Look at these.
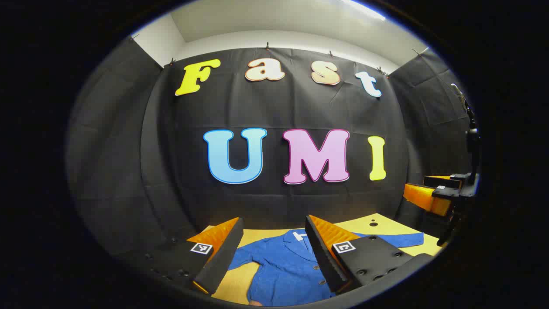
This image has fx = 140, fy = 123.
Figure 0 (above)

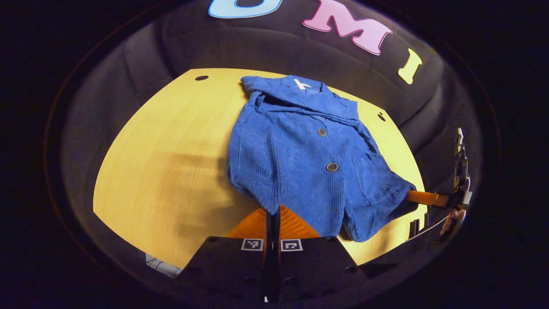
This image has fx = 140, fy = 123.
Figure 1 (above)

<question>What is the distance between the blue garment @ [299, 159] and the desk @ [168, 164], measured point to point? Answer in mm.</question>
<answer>About 248 millimetres, straight-line.</answer>
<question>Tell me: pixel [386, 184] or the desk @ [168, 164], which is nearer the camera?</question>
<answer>That's the desk @ [168, 164].</answer>
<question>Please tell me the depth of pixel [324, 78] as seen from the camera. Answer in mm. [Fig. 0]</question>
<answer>About 710 millimetres from the camera.</answer>
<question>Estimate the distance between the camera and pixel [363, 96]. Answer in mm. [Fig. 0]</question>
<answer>It's about 725 millimetres away.</answer>
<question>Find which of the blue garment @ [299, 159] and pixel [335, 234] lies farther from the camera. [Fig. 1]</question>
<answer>The farther one is the blue garment @ [299, 159].</answer>
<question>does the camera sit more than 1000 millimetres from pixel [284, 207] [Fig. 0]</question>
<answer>no</answer>
